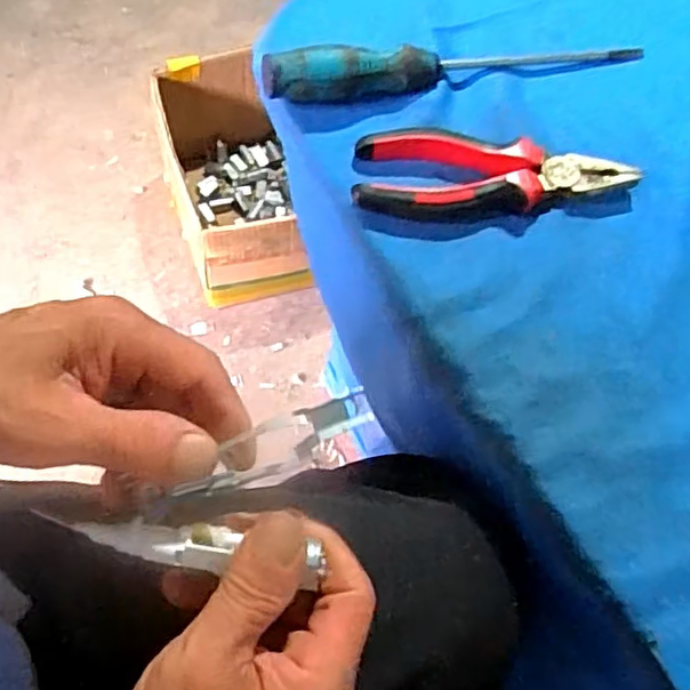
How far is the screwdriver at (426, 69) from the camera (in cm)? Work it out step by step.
Edge pixels: (260, 60), (637, 60)
Real span parallel to the image plane ≈ 23.1 cm
Span in pixels = 637 - 260 = 377 px
Focal length ≈ 730 px
Depth = focal length · real span / span in pixels = 730 · 23.1 / 377 = 44.7 cm
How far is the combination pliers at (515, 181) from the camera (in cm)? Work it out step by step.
Edge pixels: (356, 185), (636, 185)
Real span parallel to the image plane ≈ 16.1 cm
Span in pixels = 636 - 356 = 280 px
Depth = focal length · real span / span in pixels = 730 · 16.1 / 280 = 42.0 cm
